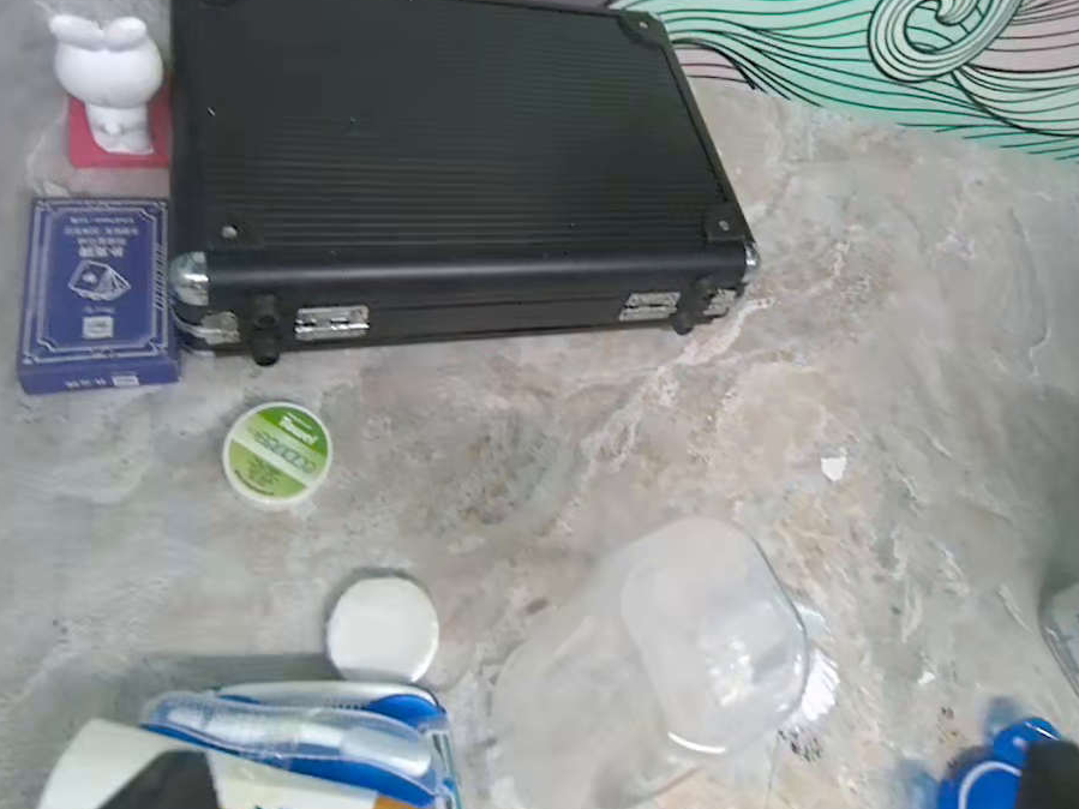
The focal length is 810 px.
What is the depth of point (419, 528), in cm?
37.8
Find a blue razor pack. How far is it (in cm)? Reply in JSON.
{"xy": [300, 726], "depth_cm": 28.5}
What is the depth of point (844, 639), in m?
0.416
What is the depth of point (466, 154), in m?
0.420
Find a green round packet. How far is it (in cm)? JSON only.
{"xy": [276, 453], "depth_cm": 36.5}
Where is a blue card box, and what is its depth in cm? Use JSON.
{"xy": [96, 294], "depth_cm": 36.4}
